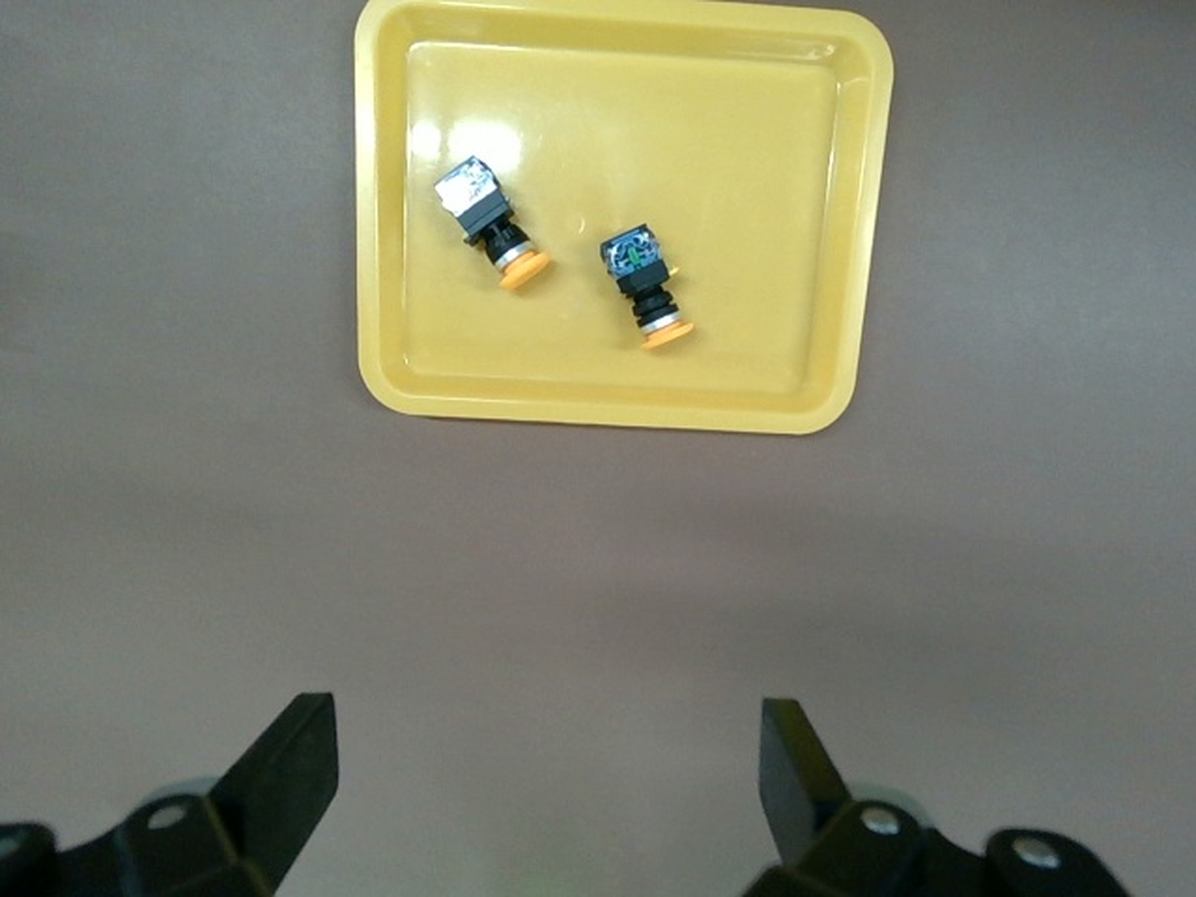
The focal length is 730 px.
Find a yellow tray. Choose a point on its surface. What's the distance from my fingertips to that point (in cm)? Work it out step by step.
Where the fingertips would meet: pixel (555, 714), depth ≈ 16.4 cm
Yellow tray: pixel (716, 122), depth ≈ 48.0 cm
Ahead = object depth − fingertip depth = 48.0 − 16.4 = 31.6 cm
Right of the fingertips ≈ 8.7 cm
Down from the fingertips ≈ -27.9 cm
Straight-line distance = √(ahead² + right² + down²) = √(31.6² + 8.7² + (-27.9)²) = 43.0 cm
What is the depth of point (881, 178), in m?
0.488
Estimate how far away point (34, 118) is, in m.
0.468
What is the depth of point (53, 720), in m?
0.555
